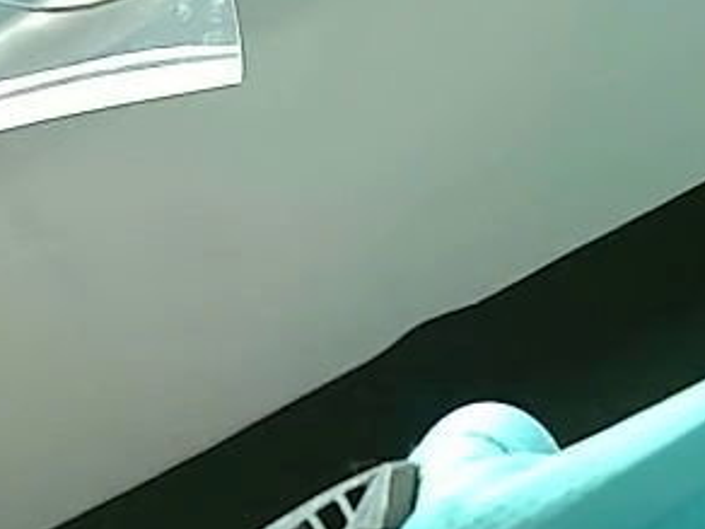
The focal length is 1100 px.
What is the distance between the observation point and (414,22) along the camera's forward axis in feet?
1.791

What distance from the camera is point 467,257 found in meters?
0.618

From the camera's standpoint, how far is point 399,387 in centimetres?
65.8

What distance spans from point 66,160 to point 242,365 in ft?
0.498

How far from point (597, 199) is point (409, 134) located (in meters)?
0.115

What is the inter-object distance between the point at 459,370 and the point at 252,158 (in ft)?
0.585

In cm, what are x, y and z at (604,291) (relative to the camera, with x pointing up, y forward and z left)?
(-1.5, 64.6, -15.1)

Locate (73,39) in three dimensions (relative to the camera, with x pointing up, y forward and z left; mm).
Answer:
(92, 478, 114)

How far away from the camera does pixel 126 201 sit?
59.1 cm

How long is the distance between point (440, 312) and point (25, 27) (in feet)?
0.894

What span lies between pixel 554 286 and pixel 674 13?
0.623 ft

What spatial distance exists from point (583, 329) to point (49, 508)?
33.8 centimetres

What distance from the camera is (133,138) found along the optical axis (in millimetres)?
573

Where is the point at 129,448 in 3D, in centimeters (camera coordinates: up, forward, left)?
(-10.9, 66.9, 13.1)

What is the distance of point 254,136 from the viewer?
22.66 inches

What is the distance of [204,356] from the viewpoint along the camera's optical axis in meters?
0.642

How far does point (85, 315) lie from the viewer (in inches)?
24.61

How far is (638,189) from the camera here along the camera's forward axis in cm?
60.4
